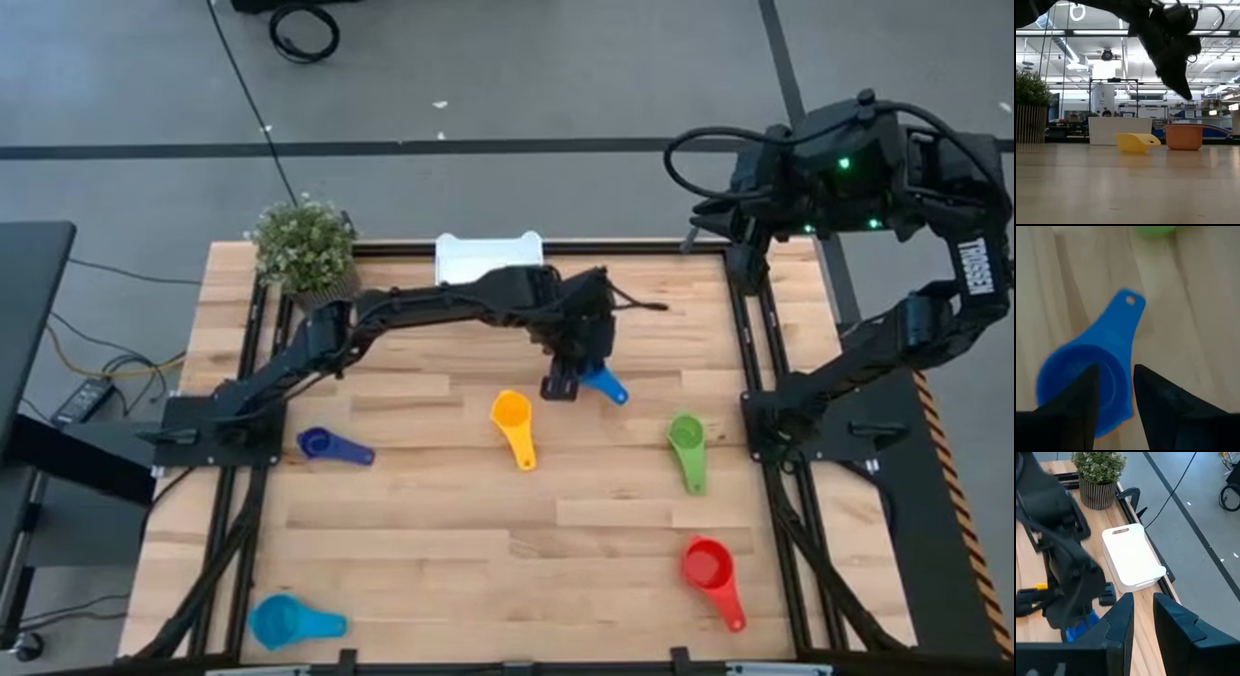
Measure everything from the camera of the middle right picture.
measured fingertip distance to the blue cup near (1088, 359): 73 millimeters
